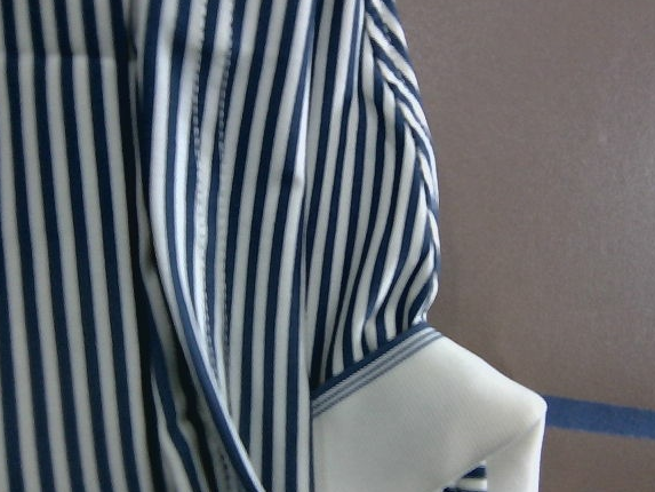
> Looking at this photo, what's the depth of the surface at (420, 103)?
About 15.5 cm.
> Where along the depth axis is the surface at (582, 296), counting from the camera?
About 17.3 cm.
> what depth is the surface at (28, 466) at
About 12.8 cm.
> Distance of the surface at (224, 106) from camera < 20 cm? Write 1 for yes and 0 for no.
1
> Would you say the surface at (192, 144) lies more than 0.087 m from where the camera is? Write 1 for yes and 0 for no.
1
